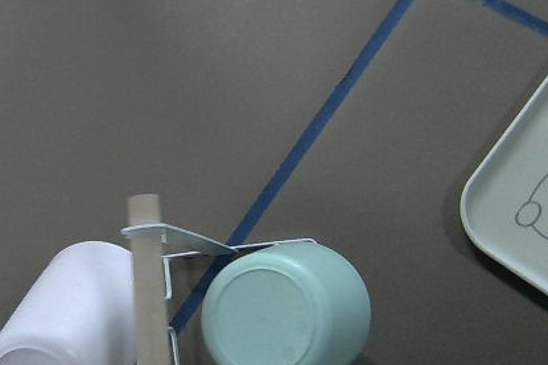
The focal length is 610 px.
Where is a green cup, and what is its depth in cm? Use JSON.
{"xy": [285, 310], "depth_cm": 25.7}
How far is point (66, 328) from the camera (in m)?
0.287
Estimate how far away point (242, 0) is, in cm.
41.4
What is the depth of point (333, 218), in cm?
37.7
